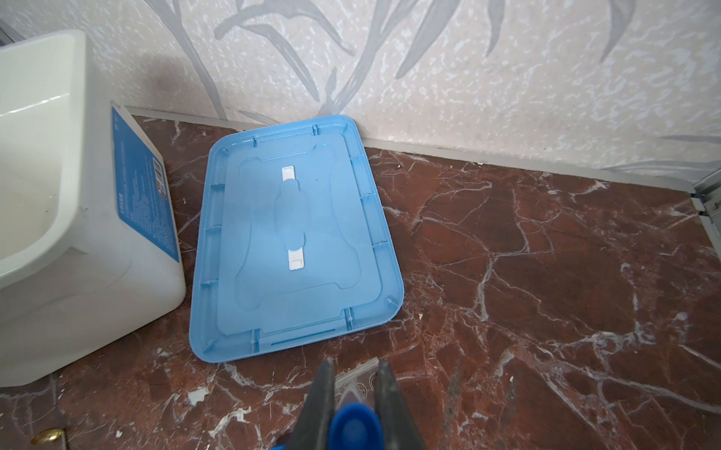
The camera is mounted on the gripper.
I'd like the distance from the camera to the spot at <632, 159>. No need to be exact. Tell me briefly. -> From the lens, the spot at <632, 159> is about 38cm away.
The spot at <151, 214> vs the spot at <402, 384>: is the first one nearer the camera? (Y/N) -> N
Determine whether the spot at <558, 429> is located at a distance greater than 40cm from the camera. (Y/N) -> N
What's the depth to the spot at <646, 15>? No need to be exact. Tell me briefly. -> The estimated depth of the spot at <646, 15> from the camera is 26cm.
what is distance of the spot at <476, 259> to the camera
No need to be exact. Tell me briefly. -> Along the camera's viewing axis, the spot at <476, 259> is 32cm out.
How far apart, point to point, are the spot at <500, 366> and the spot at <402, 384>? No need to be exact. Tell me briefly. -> The vector from the spot at <500, 366> to the spot at <402, 384> has a length of 10cm.
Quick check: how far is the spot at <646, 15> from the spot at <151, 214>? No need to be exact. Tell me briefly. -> A straight line from the spot at <646, 15> to the spot at <151, 214> would be 57cm long.
